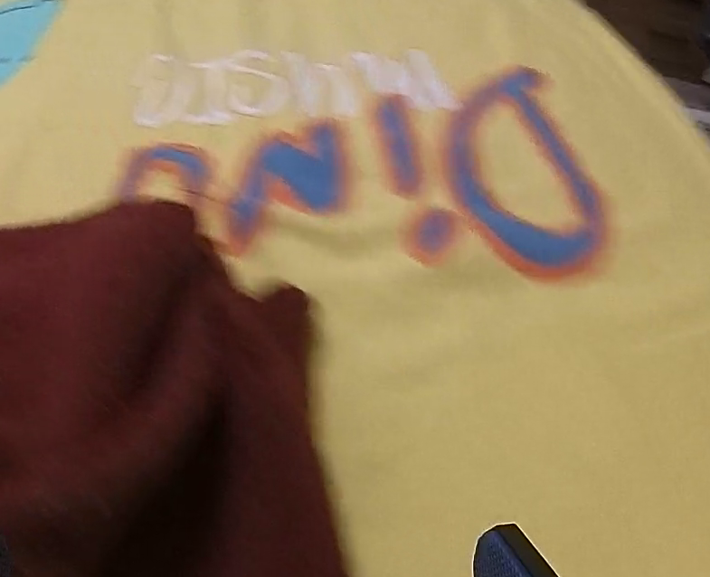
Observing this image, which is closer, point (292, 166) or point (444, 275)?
point (444, 275)

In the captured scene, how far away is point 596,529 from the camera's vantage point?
0.250 m

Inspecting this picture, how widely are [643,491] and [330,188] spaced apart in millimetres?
268

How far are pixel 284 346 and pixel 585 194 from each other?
0.863 ft

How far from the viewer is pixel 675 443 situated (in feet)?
0.917

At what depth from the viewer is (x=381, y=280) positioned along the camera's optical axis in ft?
1.072

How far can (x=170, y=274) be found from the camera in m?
0.247

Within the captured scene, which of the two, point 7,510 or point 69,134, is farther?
point 69,134

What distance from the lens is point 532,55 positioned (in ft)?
1.709

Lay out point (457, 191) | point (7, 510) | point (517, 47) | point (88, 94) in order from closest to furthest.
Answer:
point (7, 510), point (457, 191), point (88, 94), point (517, 47)

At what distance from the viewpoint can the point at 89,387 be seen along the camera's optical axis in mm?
201

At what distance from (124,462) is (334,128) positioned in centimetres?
30.2

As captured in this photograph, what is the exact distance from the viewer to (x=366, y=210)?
358 millimetres

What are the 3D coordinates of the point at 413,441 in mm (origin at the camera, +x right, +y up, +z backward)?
(31, -76, -273)

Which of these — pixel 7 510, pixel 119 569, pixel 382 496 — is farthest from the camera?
pixel 382 496

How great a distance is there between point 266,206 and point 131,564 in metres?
0.234

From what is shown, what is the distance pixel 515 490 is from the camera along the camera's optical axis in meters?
0.261

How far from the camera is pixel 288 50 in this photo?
1.616 feet

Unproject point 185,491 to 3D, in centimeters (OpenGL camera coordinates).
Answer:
(-7.2, -8.8, -22.3)

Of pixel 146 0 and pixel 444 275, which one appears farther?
pixel 146 0

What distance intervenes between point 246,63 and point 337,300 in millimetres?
275

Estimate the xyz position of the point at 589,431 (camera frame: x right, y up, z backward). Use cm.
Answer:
(13.1, -7.3, -28.1)

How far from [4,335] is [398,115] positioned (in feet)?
1.082
